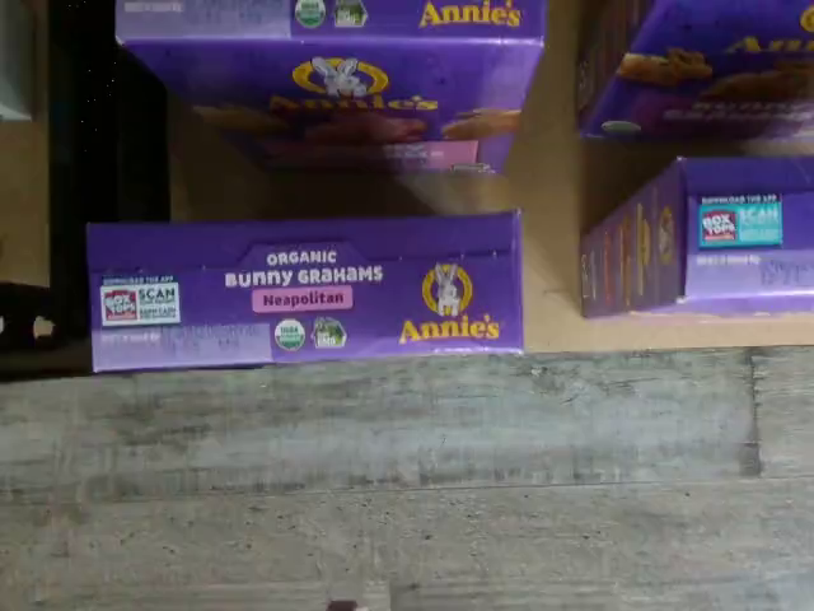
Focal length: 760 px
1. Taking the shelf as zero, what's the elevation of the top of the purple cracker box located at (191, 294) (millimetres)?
approx. 202mm
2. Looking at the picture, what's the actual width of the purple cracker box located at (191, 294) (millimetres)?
approx. 44mm
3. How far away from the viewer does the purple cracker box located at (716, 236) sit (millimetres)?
approx. 234mm
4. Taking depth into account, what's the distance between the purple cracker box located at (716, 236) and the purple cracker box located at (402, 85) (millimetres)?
approx. 121mm
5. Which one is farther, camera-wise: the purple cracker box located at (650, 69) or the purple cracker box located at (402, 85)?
the purple cracker box located at (650, 69)
